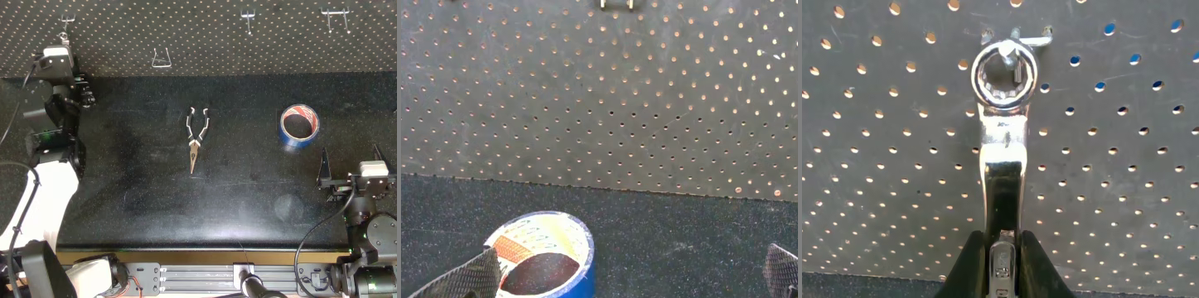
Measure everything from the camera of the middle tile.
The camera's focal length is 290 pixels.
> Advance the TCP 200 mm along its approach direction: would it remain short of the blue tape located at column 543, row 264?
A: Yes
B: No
B
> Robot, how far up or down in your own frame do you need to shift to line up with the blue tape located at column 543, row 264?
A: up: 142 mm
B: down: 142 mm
B
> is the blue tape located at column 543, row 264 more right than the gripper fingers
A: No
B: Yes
A
